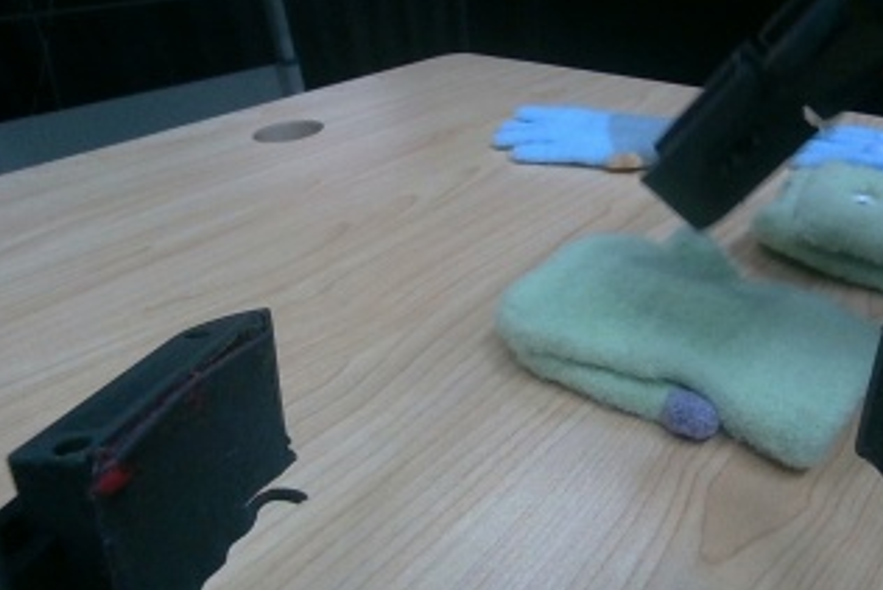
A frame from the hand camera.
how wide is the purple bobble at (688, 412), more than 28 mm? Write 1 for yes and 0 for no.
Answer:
0
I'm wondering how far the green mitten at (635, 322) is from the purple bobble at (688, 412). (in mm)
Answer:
32 mm
